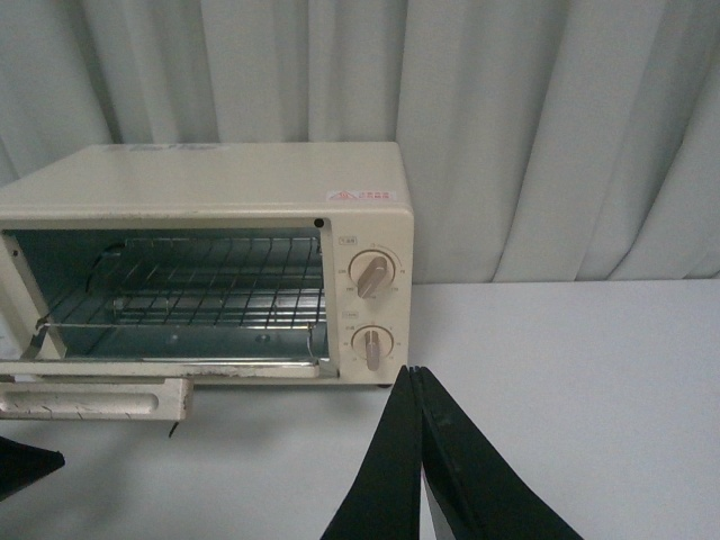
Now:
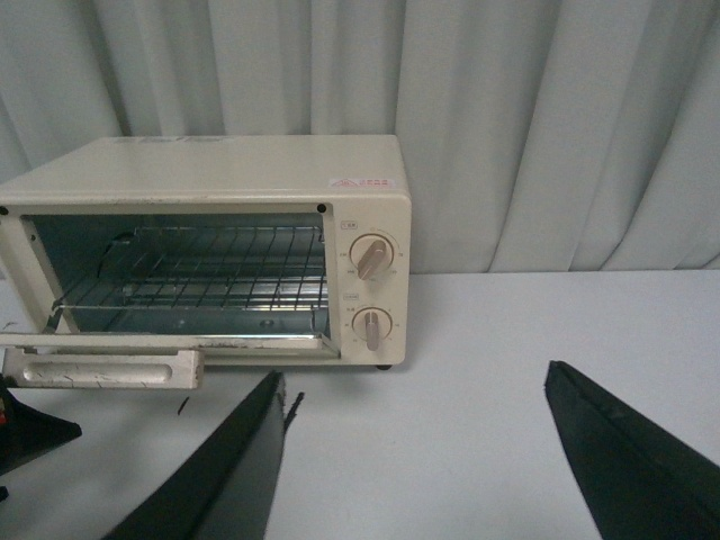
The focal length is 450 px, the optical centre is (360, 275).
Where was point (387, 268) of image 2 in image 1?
[388, 285]
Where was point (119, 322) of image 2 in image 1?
[109, 338]
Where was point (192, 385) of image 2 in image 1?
[180, 416]
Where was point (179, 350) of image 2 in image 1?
[166, 378]
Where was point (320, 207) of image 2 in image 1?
[317, 222]
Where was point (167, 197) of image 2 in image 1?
[155, 211]
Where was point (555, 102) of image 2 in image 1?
[563, 108]
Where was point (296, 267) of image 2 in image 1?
[294, 277]
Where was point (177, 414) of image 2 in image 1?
[168, 437]
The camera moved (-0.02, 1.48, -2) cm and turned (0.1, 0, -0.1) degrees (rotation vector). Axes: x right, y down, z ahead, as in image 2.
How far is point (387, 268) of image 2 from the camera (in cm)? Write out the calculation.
In image 1: (388, 285)
Lens distortion: small
With the camera's turn undone = (388, 285) rotated by (-0.1, 0, 0.1) degrees = (388, 286)
Disparity in y = 286 - 268 = 18 px
Pixels from centre = 286 - 275 = 11 px
Depth = (focal length * move down - pixels from centre * move ahead) / disparity = (450 * 1.48 - 11 * (-2)) / 18 = (666 - (-22)) / 18 = 688 / 18 = 38.2 cm
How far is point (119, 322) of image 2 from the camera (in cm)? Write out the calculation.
In image 1: (109, 338)
Lens distortion: small
With the camera's turn undone = (109, 338) rotated by (-0.1, 0, 0.1) degrees = (109, 338)
Disparity in y = 338 - 322 = 16 px
Pixels from centre = 338 - 275 = 63 px
Depth = (focal length * move down - pixels from centre * move ahead) / disparity = (450 * 1.48 - 63 * (-2)) / 16 = (666 - (-126)) / 16 = 792 / 16 = 49.5 cm
